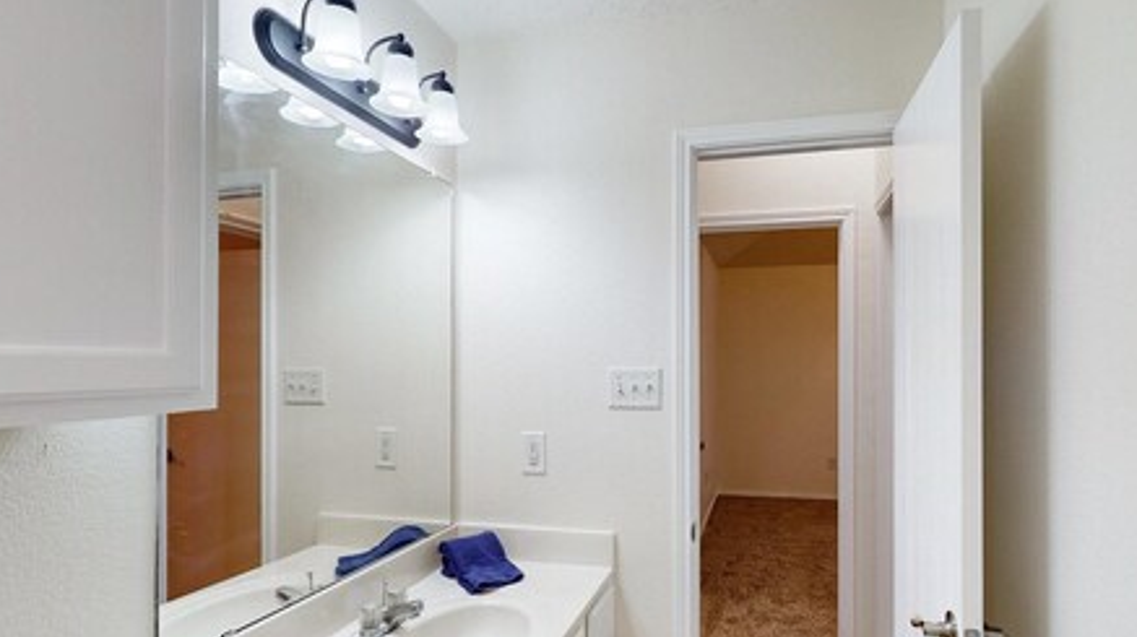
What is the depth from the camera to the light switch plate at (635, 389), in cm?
171.6
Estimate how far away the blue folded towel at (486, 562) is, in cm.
164.6
